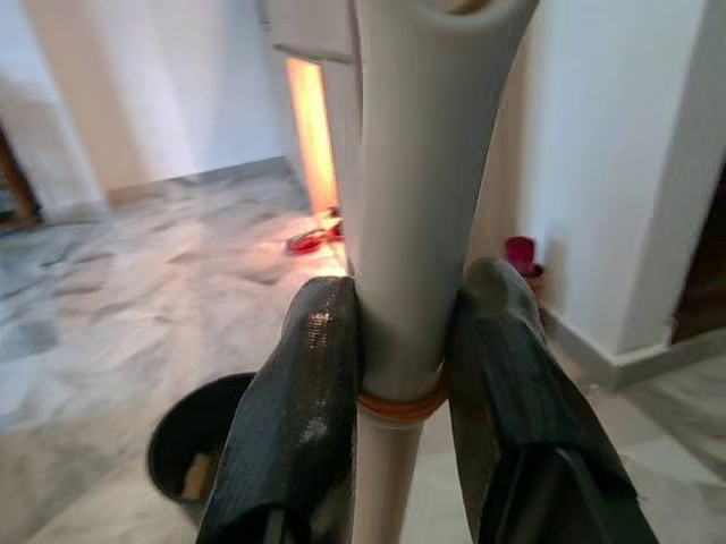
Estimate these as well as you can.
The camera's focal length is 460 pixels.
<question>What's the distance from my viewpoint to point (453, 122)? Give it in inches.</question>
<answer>2.6in</answer>
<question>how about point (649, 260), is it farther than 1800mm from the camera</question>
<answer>No</answer>
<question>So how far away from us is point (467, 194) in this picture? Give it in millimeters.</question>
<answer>75mm</answer>
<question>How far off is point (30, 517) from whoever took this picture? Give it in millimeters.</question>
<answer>950mm</answer>
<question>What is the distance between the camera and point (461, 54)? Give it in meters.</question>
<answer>0.060m</answer>
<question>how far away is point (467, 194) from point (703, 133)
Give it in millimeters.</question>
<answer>958mm</answer>
